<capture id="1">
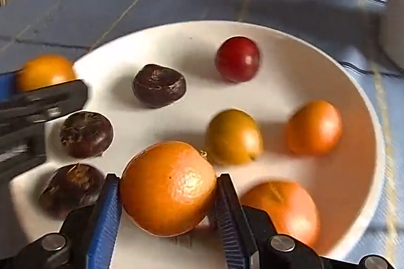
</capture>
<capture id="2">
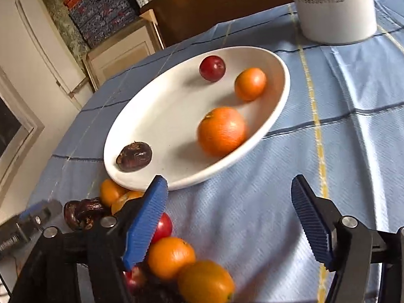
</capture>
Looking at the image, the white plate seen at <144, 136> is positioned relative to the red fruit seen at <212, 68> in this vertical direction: down.
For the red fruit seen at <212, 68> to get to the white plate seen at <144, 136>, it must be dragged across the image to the left.
